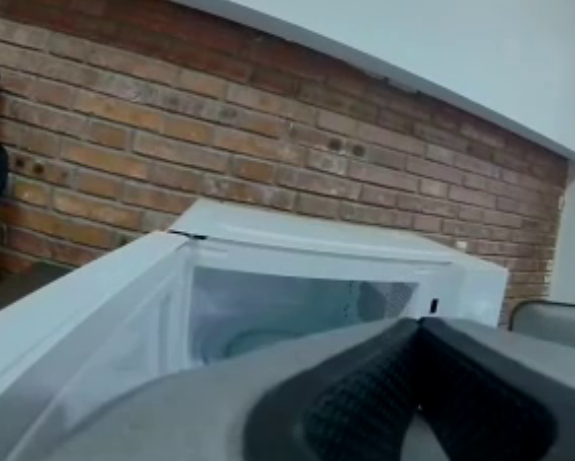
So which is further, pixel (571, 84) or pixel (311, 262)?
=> pixel (571, 84)
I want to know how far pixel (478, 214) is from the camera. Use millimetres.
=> 944
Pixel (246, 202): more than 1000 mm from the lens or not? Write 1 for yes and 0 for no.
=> 0
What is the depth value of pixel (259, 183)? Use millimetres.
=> 826
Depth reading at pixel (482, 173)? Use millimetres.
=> 919
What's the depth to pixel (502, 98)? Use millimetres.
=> 741
